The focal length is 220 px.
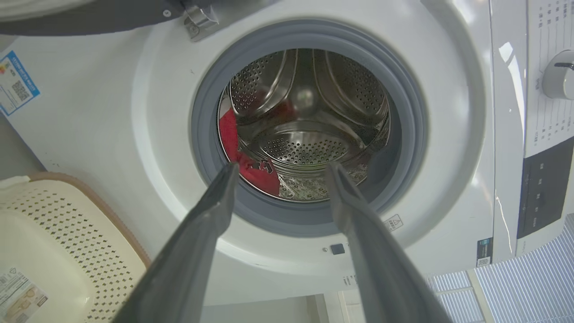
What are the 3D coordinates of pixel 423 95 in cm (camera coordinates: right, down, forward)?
(17.7, -7.6, 28.1)

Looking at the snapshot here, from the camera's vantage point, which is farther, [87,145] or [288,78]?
[288,78]

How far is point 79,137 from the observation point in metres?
0.35

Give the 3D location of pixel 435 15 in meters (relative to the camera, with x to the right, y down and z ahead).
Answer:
(0.168, -0.156, 0.240)

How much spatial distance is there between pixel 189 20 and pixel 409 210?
1.373 ft

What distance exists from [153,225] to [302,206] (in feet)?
0.94

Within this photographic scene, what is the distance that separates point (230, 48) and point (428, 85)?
0.26m

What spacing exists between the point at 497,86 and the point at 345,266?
0.35 metres

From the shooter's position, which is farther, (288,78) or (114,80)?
(288,78)

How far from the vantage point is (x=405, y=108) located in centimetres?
28.8

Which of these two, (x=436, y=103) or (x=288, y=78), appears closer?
(x=436, y=103)

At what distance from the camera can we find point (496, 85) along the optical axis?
252 millimetres

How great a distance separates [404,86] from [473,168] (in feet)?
0.50

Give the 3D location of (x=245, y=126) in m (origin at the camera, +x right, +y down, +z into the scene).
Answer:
(-0.134, -0.093, 0.741)

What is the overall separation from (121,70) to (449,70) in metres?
0.42

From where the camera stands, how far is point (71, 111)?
32.9 centimetres

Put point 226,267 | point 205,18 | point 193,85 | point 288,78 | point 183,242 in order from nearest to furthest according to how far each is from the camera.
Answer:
point 183,242
point 205,18
point 193,85
point 226,267
point 288,78

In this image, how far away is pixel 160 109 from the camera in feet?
1.08

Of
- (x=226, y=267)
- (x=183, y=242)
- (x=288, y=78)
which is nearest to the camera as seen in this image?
(x=183, y=242)

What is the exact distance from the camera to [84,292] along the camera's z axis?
1.313 ft

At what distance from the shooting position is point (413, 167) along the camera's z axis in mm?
319

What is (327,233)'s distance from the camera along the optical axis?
1.284 ft

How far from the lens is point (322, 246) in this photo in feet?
1.34
